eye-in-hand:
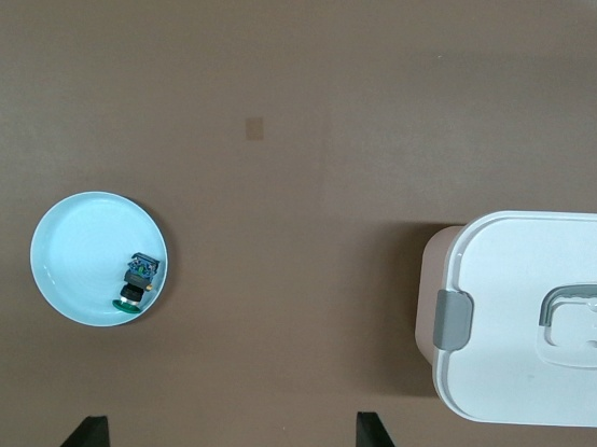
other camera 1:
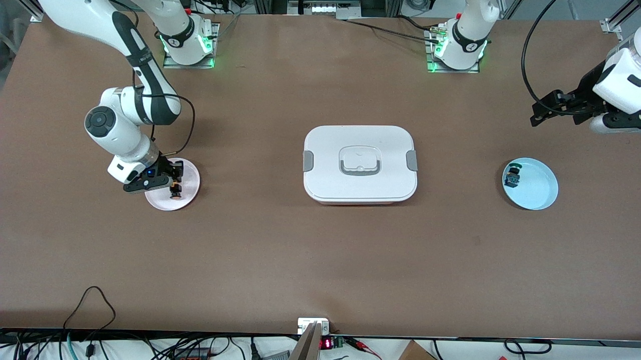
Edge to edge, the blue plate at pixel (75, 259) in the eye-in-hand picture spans 18.7 centimeters.
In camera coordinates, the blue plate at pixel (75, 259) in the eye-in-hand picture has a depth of 57.8 centimeters.
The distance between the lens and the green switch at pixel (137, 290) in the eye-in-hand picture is 56.4 centimeters.
